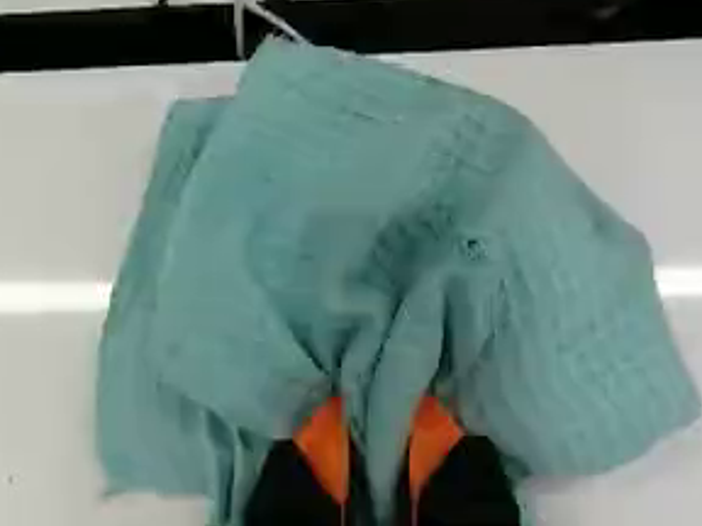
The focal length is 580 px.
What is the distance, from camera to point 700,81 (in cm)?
25.5

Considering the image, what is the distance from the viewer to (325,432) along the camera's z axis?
14.0cm

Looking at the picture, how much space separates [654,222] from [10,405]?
260 mm

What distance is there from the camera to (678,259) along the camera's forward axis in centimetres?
22.7

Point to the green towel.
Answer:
[400,215]

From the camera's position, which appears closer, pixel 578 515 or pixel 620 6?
pixel 578 515

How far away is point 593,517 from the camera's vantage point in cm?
19.4

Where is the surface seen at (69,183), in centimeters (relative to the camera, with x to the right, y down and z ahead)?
(-11.6, -3.2, 24.9)

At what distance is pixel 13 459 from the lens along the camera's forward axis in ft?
0.69

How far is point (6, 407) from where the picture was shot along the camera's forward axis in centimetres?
21.6

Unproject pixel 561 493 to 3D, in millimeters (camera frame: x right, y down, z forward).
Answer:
(74, 81, 194)

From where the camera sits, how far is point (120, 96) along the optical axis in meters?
0.26

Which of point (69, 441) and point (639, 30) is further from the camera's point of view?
point (639, 30)

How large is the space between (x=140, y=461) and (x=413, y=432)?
0.11 meters

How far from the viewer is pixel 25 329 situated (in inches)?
8.94

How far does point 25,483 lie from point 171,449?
59 mm
